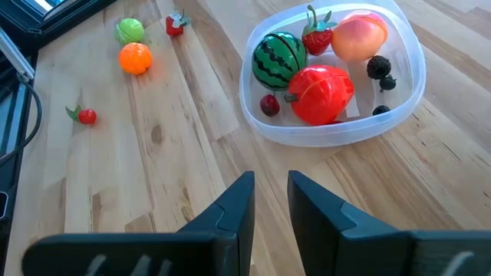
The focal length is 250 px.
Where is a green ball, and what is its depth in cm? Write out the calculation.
Location: (128, 31)
Opposite edges: (115, 31), (143, 31)
Span in pixels = 143 − 115 = 28 px
Physical span ≈ 5.0 cm
Distance from the camera = focal length × physical span ÷ span in pixels = 250 × 5.0 ÷ 28 = 44.6 cm
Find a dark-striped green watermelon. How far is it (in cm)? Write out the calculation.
Location: (280, 52)
Opposite edges: (259, 82), (296, 38)
Span in pixels = √((296 − 259)² + (82 − 38)²) = 57 px
Physical span ≈ 6.4 cm
Distance from the camera = focal length × physical span ÷ span in pixels = 250 × 6.4 ÷ 57 = 28.1 cm
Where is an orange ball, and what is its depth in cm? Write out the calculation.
Location: (135, 54)
Opposite edges: (119, 59), (151, 59)
Span in pixels = 151 − 119 = 32 px
Physical span ≈ 5.2 cm
Distance from the camera = focal length × physical span ÷ span in pixels = 250 × 5.2 ÷ 32 = 40.6 cm
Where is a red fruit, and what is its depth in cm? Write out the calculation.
Location: (270, 104)
Opposite edges: (262, 98), (277, 113)
Span in pixels = √((277 − 262)² + (113 − 98)²) = 21 px
Physical span ≈ 2.4 cm
Distance from the camera = focal length × physical span ÷ span in pixels = 250 × 2.4 ÷ 21 = 28.6 cm
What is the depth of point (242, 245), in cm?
6.5
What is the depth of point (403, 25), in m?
0.287
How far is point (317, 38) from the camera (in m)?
0.287
